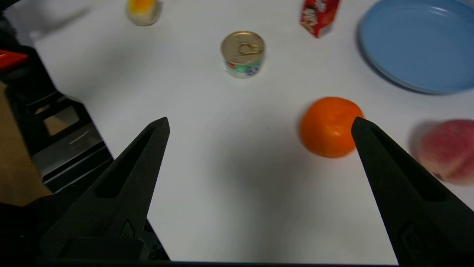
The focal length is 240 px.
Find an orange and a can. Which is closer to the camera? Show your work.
Orange: pixel (329, 126), depth ≈ 26.3 cm
Can: pixel (243, 53), depth ≈ 35.1 cm
Compare the depths: 26.3 < 35.1
Closer to the camera: orange
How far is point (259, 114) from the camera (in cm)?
34.9
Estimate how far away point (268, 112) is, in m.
0.350
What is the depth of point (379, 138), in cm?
10.1
